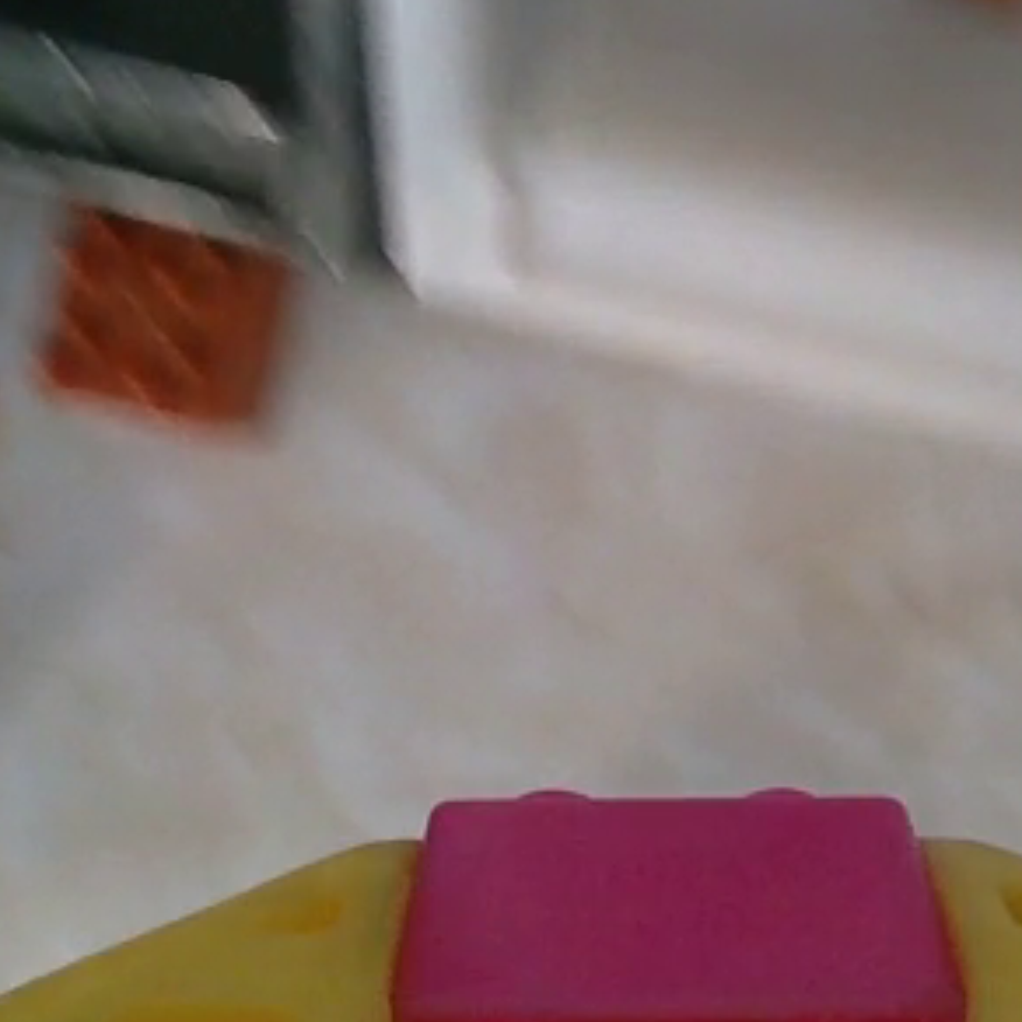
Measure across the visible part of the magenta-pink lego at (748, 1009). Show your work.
Physical size ≈ 2.9 cm
Opposite edges: (393, 1009), (964, 1009)
Size in the image = 964 − 393 = 571 px
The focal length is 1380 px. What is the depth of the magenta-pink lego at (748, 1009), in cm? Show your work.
Distance = focal length × physical size / size in the image = 1380 × 2.9 / 571 = 7.0 cm
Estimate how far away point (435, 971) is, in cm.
7.4
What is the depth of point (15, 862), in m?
0.223
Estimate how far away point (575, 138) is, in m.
0.170
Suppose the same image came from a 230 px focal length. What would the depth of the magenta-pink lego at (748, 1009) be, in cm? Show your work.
Distance = focal length × physical size / size in the image = 230 × 2.9 / 571 = 1.2 cm
